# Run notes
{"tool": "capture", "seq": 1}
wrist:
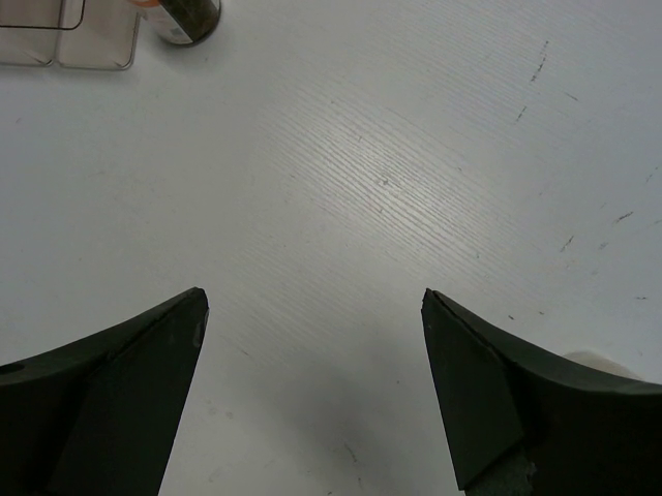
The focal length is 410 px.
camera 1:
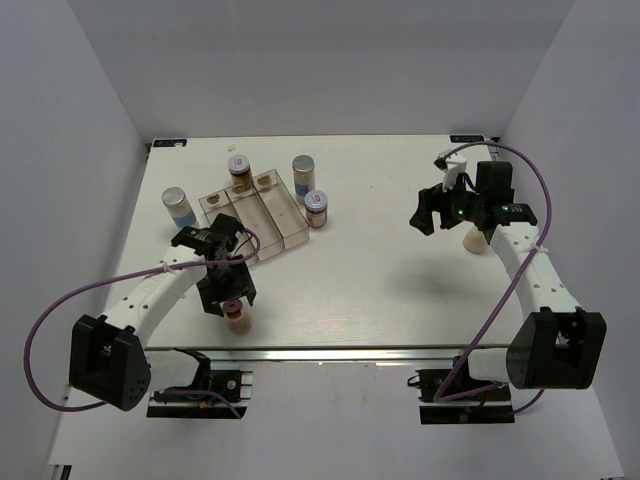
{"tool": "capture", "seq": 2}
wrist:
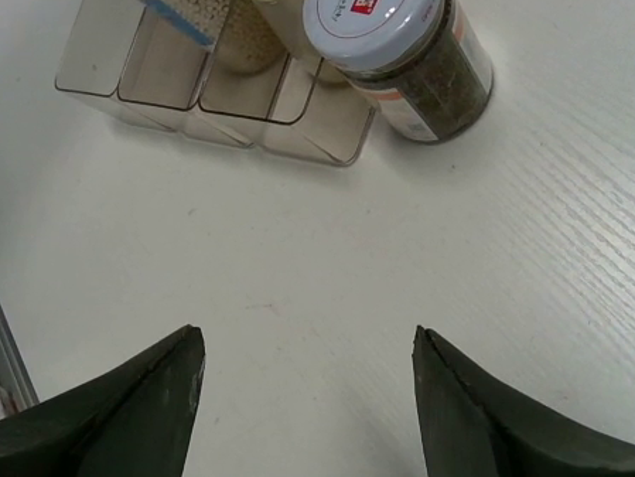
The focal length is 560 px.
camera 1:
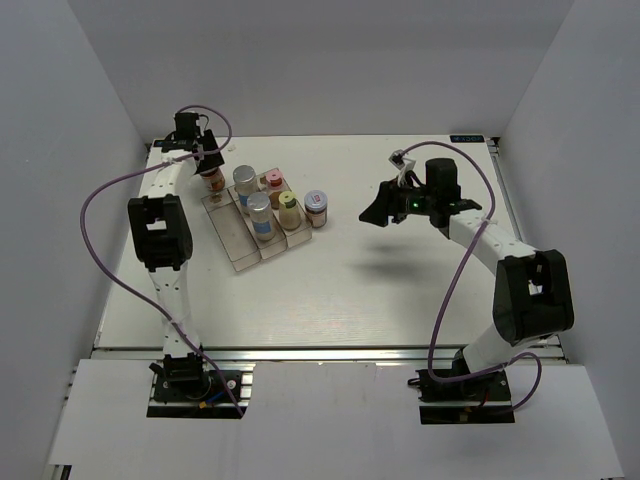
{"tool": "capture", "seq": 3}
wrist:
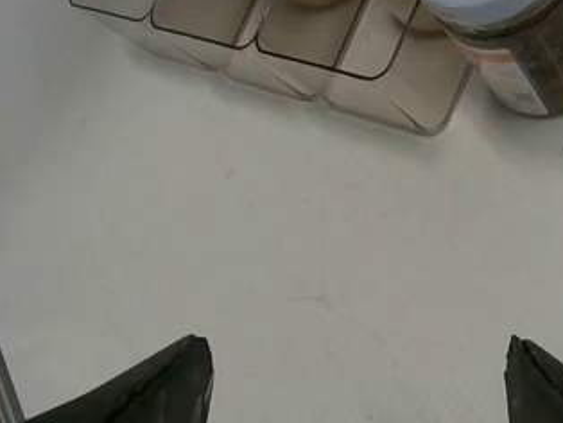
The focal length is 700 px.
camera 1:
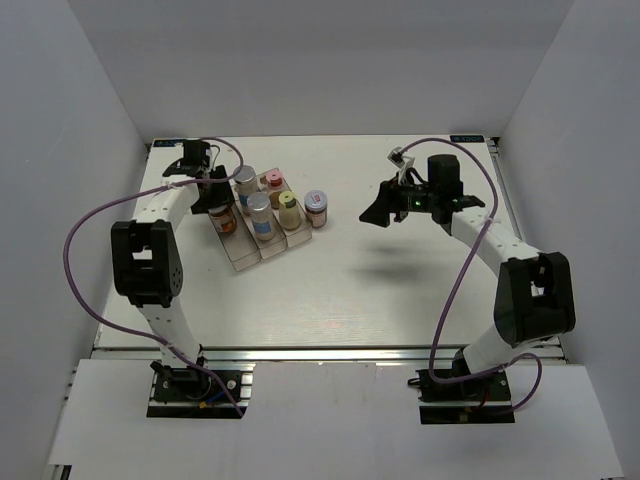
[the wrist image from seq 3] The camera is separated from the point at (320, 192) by 0.368 metres.
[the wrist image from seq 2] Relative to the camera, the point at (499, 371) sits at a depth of 0.260 metres.
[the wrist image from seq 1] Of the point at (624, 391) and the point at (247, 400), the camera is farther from the point at (247, 400).
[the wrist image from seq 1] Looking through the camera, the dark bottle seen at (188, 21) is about 0.317 metres away.
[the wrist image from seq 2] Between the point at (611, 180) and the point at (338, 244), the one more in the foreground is the point at (611, 180).
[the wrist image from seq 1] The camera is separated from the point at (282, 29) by 0.337 metres.
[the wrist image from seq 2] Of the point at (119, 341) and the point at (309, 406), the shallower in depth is the point at (309, 406).
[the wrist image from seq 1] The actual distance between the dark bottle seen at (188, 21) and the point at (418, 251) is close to 0.257 metres.
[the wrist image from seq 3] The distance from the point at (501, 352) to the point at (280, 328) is 0.118 metres.
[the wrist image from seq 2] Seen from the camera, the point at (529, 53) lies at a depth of 0.293 metres.
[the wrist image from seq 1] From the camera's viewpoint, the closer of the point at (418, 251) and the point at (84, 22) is the point at (418, 251).
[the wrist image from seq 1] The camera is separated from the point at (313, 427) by 0.320 metres.
